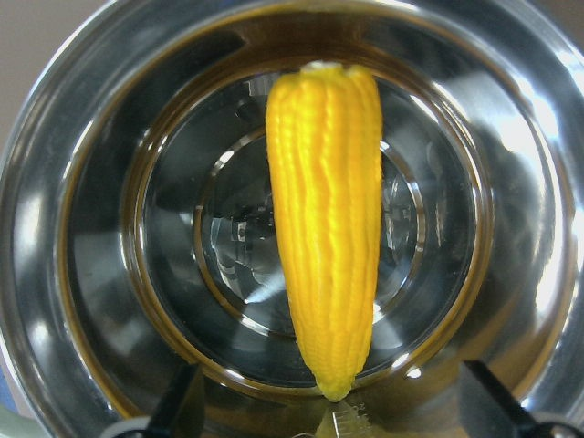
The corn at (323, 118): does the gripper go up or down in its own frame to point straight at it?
up

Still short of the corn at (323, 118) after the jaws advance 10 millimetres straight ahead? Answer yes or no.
yes

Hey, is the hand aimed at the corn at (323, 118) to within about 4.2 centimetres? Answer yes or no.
no

